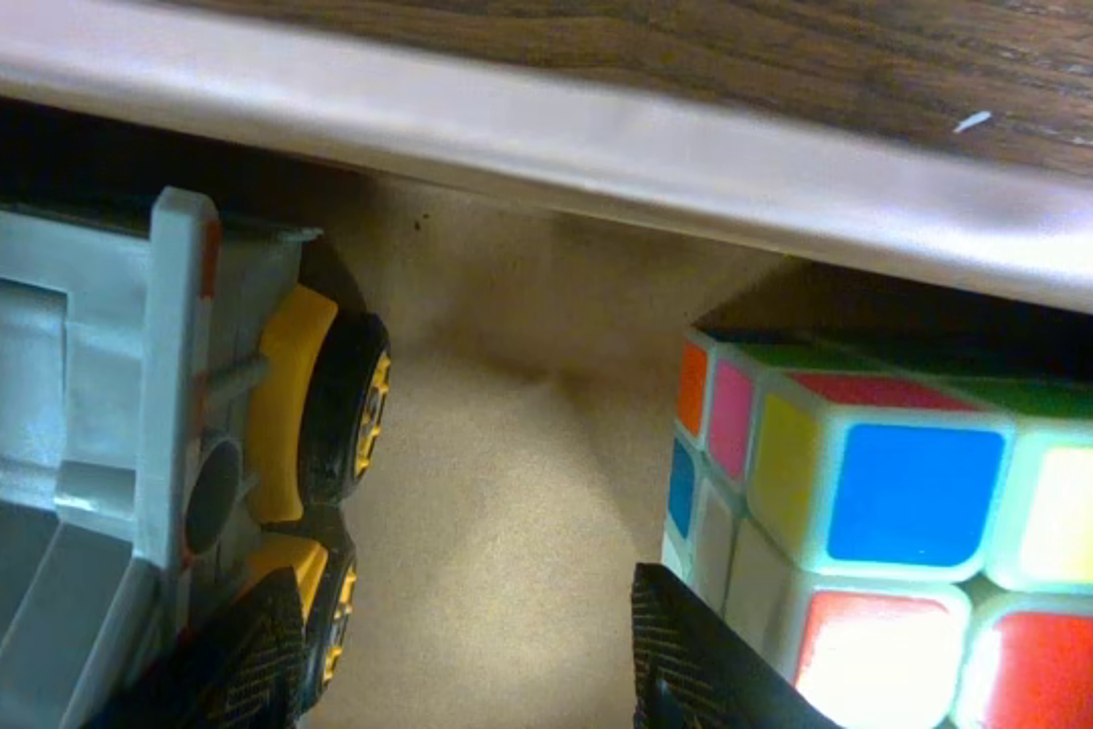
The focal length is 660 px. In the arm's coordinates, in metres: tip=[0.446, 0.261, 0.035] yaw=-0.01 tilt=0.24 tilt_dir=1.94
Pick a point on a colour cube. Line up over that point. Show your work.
Colour cube: pixel (881, 448)
Where the gripper would land: (467, 493)
Error right in the picture ≈ 0.060 m
Error up in the picture ≈ 0.024 m
Picture right, in the arm's axes = (cos(yaw), sin(yaw)) = (cos(-0.01), sin(-0.01)) = (1.000, -0.010)
Picture up, in the arm's axes = (-sin(yaw), cos(yaw)) = (0.010, 1.000)
Move = error right × picture right + error up × picture up = 0.060 × (1.000, -0.010) + 0.024 × (0.010, 1.000) = (0.060, 0.023) m
Target = tip + move = (0.446, 0.261) + (0.060, 0.023) = (0.506, 0.284) m
Distance to move = √(0.060² + 0.023²) = 0.064 m
Already lined up (within 0.02 m)? 0.064 ≥ 0.02, so no
